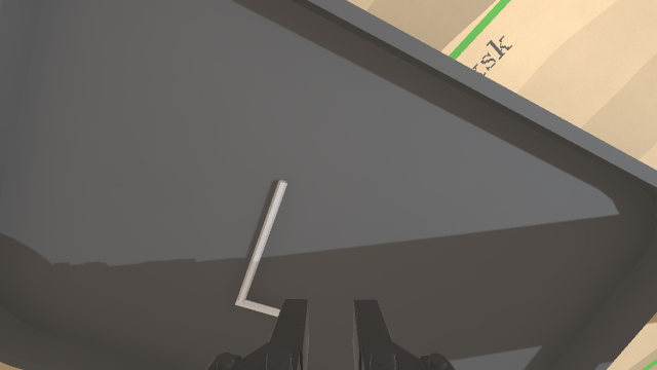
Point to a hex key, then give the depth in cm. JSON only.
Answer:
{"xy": [258, 255], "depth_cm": 16.6}

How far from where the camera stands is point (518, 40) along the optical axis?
148mm

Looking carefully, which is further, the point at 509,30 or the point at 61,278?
the point at 61,278

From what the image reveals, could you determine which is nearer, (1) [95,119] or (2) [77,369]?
(1) [95,119]

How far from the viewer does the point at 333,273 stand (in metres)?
0.176

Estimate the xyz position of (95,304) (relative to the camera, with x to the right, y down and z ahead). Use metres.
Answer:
(-0.120, 0.062, 0.175)

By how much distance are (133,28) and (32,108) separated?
5.7cm

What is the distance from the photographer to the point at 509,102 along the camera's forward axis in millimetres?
136

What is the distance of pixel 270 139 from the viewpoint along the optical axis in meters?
0.153

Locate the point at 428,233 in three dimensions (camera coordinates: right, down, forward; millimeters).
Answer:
(51, 25, 171)

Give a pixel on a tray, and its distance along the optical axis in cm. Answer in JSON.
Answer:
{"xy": [365, 210], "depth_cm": 16.6}

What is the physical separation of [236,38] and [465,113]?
0.344 ft

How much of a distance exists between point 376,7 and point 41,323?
226 millimetres

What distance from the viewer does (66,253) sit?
0.166 m

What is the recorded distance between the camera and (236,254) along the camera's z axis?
17.0 cm

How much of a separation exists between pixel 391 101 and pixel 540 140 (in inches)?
2.90

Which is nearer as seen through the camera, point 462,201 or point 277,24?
point 277,24

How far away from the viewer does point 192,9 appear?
136mm

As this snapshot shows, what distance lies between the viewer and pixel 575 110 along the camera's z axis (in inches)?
6.25
